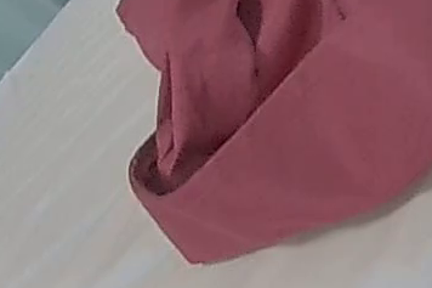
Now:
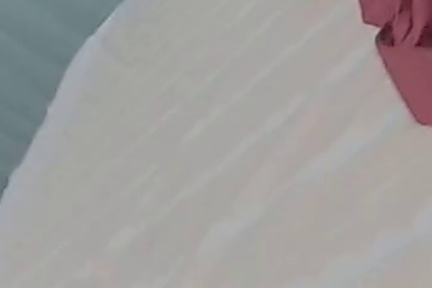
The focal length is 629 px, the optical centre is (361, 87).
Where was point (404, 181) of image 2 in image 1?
out of view
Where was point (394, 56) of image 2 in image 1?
[140, 181]
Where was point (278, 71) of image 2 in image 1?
[111, 148]
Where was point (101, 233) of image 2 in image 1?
out of view
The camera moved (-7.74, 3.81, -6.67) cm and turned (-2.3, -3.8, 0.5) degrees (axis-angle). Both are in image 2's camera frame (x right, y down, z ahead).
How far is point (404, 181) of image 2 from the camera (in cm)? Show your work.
Match in image 1: out of view, so can't triangulate
Depth by eye ~ 29.2 cm
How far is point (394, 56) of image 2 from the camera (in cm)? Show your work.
Match in image 1: (140, 181)
Lens distortion: too large to triangulate
Depth by eye ~ 28.2 cm
